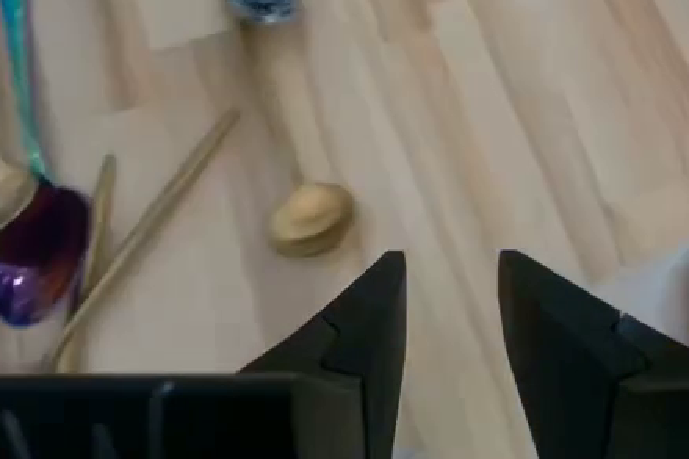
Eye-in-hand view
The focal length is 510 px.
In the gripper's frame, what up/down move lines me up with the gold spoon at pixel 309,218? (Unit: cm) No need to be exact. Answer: The gripper should go 4 cm down.
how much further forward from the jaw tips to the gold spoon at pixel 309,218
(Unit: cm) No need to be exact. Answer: 11 cm or so.
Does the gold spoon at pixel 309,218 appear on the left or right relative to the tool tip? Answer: For the gold spoon at pixel 309,218, it's left.
